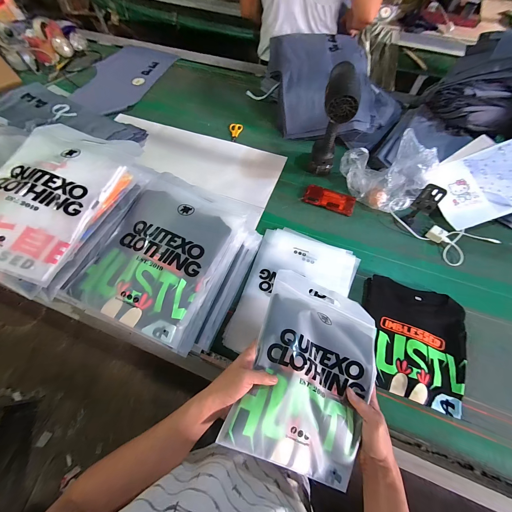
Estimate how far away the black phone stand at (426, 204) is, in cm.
68.2
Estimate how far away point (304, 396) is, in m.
0.382
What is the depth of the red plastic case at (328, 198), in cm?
75.8
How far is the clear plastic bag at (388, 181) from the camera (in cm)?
70.2
